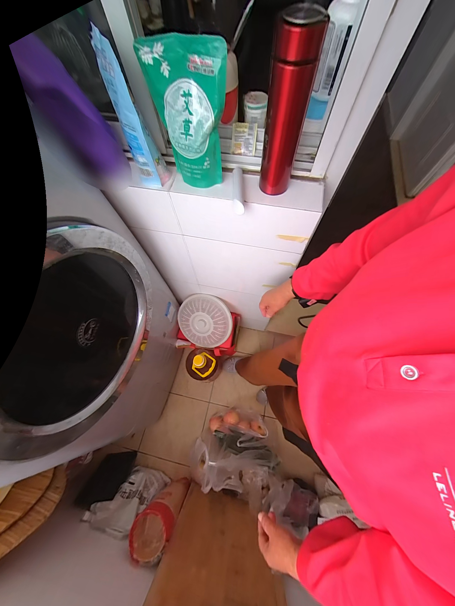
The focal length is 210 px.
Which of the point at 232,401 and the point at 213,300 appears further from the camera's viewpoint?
the point at 232,401

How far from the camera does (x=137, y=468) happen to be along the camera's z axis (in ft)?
3.21

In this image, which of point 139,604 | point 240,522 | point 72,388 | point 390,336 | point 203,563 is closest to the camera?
point 390,336

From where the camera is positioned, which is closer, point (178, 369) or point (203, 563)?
point (203, 563)

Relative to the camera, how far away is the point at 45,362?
3.029ft

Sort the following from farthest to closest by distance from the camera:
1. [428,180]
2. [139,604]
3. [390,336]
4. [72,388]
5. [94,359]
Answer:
[428,180] → [94,359] → [72,388] → [139,604] → [390,336]

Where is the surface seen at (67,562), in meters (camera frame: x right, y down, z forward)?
(-0.459, 0.743, 0.599)

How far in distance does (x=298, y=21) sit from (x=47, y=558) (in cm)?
125.6

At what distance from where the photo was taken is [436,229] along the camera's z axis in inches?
7.33

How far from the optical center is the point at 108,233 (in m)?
0.45

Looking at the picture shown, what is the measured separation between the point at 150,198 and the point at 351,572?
28.47 inches

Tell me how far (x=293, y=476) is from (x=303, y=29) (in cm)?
133.5

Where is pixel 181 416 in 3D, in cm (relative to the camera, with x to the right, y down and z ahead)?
(-24.7, 61.1, 112.8)

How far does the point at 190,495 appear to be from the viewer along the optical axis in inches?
34.37

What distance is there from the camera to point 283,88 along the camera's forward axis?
0.31 m

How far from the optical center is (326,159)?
0.43 metres

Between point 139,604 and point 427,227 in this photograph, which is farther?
point 139,604

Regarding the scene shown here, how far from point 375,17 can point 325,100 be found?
121 mm

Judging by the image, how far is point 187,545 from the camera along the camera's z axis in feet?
2.21

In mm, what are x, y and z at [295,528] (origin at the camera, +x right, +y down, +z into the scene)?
(263, 876, 814)

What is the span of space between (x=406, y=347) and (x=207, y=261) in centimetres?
59.1

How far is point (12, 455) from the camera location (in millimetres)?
338

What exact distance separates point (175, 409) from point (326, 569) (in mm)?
967
